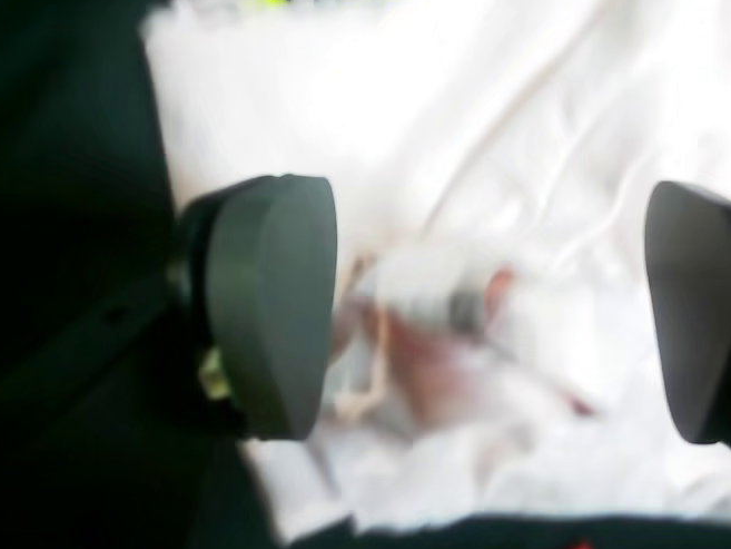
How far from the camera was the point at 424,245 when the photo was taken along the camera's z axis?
235mm

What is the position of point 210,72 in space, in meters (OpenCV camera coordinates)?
(-0.057, -0.078, 0.250)

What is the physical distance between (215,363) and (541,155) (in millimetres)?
170

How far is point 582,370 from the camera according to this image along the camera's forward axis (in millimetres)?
221

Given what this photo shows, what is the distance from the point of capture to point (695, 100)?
0.671 ft

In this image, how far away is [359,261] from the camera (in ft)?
0.791

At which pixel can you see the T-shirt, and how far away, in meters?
[552, 92], 0.216 meters

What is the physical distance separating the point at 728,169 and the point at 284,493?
0.223 m

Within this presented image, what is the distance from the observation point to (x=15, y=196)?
0.938 ft

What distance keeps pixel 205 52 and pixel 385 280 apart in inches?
4.38

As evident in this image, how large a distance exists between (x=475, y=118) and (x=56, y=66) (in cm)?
16.9

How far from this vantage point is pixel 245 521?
0.941ft

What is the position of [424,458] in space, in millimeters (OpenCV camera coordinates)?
(25, 75, 250)

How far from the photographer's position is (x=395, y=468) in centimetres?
25.6

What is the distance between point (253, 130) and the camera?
248 mm
